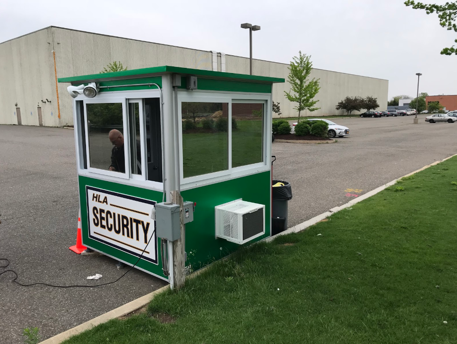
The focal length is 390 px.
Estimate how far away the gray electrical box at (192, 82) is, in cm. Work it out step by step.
Edge pixels: (191, 75), (191, 90)
Real size ≈ 16.1 cm
Apparent size = 90 - 75 = 15 px
Distance = focal length * real size / apparent size = 390 * 16.1 / 15 = 418.6 cm
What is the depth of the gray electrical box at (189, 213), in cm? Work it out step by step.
Edge pixels: (188, 201), (188, 222)
Real size ≈ 24.1 cm
Apparent size = 222 - 201 = 21 px
Distance = focal length * real size / apparent size = 390 * 24.1 / 21 = 447.6 cm
